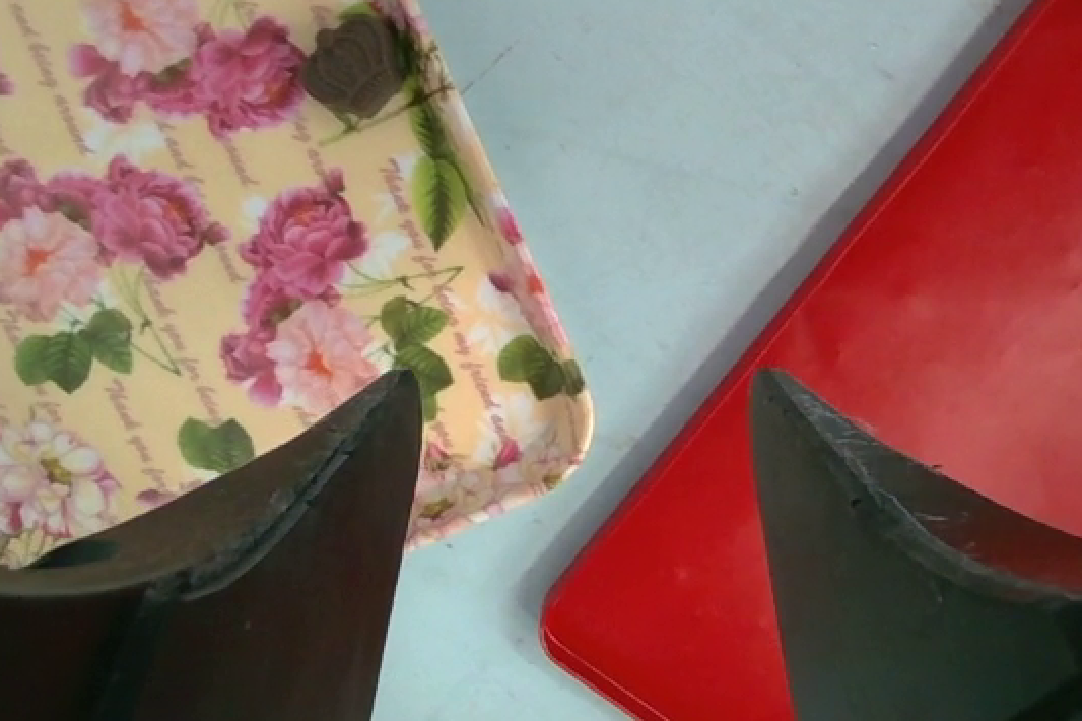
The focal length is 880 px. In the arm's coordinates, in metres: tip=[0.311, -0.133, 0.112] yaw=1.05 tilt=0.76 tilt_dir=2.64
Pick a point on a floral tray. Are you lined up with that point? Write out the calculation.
Floral tray: at (92, 90)
Going straight down, the gripper lands at: (591, 296)
Gap right in the image ≈ -0.139 m
Gap up in the image ≈ 0.059 m
Image right, in the arm's axes = (cos(yaw), sin(yaw)) = (cos(1.05), sin(1.05)) = (0.498, 0.867)
Image up, in the arm's axes = (-sin(yaw), cos(yaw)) = (-0.867, 0.498)
Move = gap right × image right + gap up × image up = -0.139 × (0.498, 0.867) + 0.059 × (-0.867, 0.498) = (-0.120, -0.091) m
Goal = tip + move = (0.311, -0.133) + (-0.120, -0.091) = (0.191, -0.224) m
Length of the move = √((-0.120)² + (-0.091)²) = 0.151 m
Lined up (within 0.02 m)? 0.151 ≥ 0.02, so no
